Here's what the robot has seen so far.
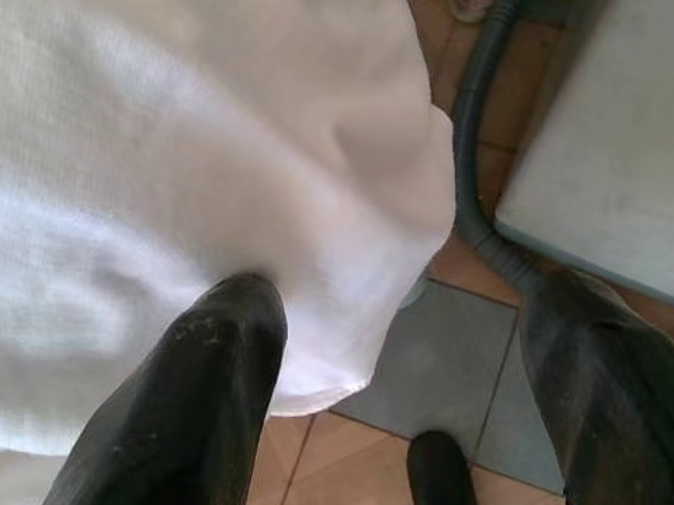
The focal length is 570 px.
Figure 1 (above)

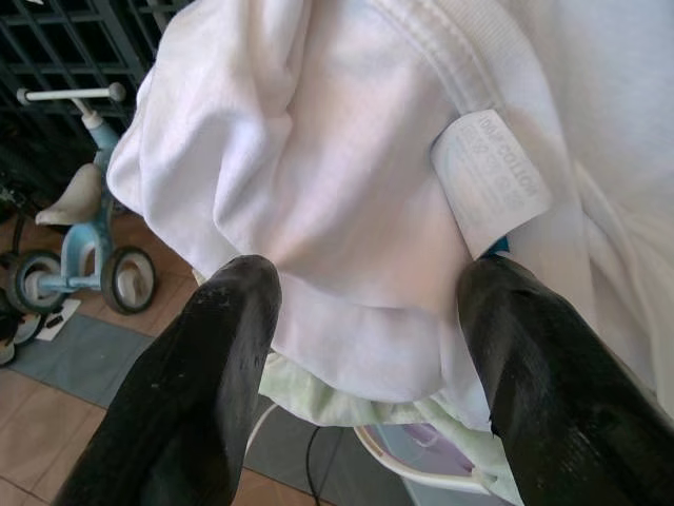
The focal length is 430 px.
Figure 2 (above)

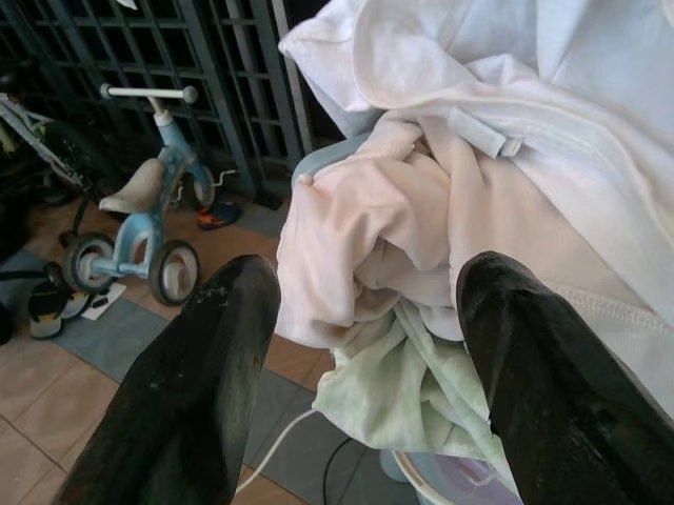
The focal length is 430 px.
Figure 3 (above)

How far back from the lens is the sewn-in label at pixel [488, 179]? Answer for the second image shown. 3.7 inches
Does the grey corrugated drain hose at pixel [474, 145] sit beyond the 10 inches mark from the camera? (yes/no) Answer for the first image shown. Yes
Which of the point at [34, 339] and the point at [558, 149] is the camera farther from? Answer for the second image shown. The point at [34, 339]
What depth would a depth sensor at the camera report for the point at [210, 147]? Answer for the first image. 3.8 inches
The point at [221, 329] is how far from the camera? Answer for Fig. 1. 2.9 inches
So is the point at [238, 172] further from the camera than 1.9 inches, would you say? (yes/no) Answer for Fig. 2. Yes
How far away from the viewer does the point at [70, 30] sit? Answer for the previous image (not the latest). 43.0 inches
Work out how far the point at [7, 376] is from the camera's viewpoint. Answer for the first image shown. 3.9 inches
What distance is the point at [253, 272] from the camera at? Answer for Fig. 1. 4.2 inches
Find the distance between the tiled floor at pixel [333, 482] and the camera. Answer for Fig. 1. 26.2 inches
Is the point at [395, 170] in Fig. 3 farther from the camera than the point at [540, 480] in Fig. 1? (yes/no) No
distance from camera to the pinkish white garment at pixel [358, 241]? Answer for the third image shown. 7.8 inches
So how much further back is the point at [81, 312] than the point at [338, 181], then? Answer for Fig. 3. 37.0 inches
